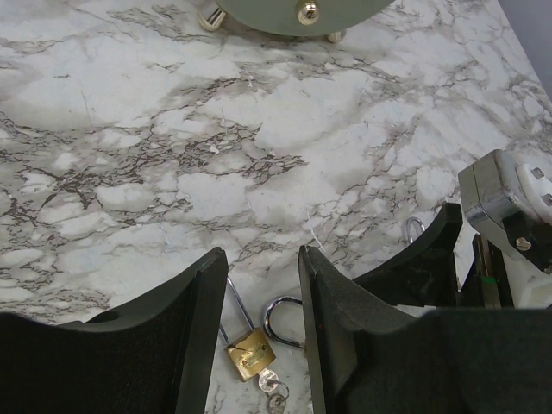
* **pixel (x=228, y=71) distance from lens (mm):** 328
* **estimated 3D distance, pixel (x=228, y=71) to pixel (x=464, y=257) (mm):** 325
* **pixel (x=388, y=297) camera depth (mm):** 275
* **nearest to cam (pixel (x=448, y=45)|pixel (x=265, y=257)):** pixel (x=265, y=257)
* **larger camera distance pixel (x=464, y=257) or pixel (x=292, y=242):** pixel (x=464, y=257)
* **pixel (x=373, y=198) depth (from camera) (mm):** 352
